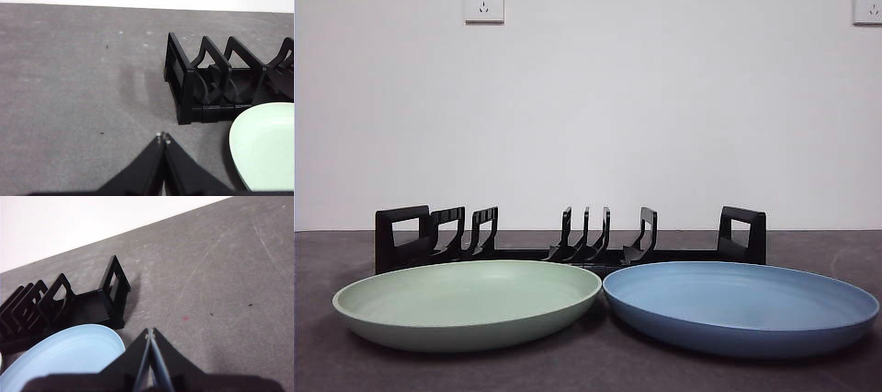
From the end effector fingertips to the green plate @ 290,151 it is 0.231 metres.
